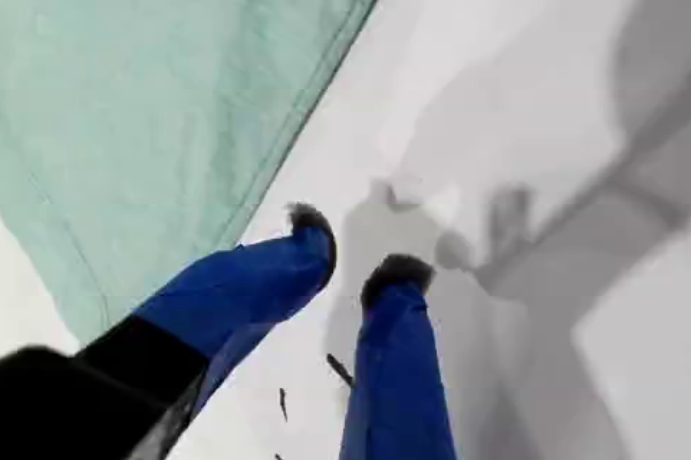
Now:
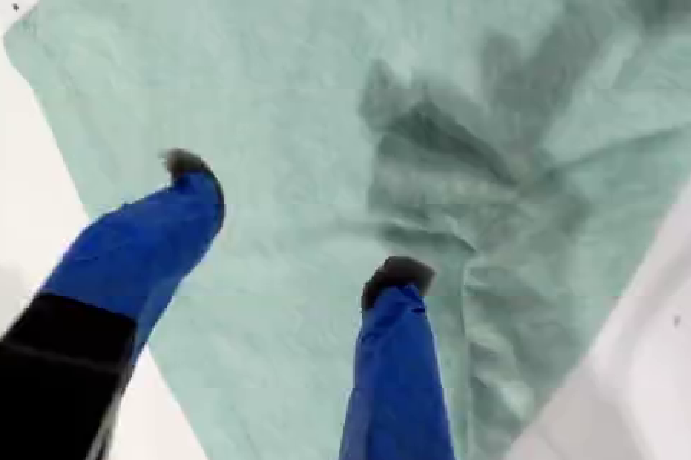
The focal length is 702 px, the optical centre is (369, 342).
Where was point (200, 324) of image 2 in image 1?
[13, 192]
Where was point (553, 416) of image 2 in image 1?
[337, 117]
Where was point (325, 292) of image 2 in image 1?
[90, 77]
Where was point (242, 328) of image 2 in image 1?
[42, 175]
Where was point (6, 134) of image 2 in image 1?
out of view
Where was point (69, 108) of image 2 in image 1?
out of view
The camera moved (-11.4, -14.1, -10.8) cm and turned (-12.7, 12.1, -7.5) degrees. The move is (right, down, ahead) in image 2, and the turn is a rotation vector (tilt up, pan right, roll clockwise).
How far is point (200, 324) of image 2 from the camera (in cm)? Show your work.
In image 1: (13, 192)
Lens distortion: small
Corrected for the turn = (13, 192) rotated by (12.7, -12.1, 7.5) degrees = (-205, -90)
Parallax in y = -90 − 324 = -414 px
Pixels from centre = -90 − 342 = -432 px
Depth = (focal length × move down − pixels from centre × move ahead) ÷ parallax = (702 × (-14.1) − (-432) × (-10.8)) ÷ (-414) = (-9898.2 − 4665.6) ÷ (-414) = -14563.8 ÷ (-414) = 35.2 cm
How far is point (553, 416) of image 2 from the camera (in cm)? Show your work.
In image 1: (337, 117)
Lens distortion: small
Corrected for the turn = (337, 117) rotated by (12.7, -12.1, 7.5) degrees = (218, -95)
Parallax in y = -95 − 416 = -511 px
Pixels from centre = -95 − 342 = -437 px
Depth = (focal length × move down − pixels from centre × move ahead) ÷ parallax = (702 × (-14.1) − (-437) × (-10.8)) ÷ (-511) = (-9898.2 − 4719.6) ÷ (-511) = -14617.8 ÷ (-511) = 28.6 cm
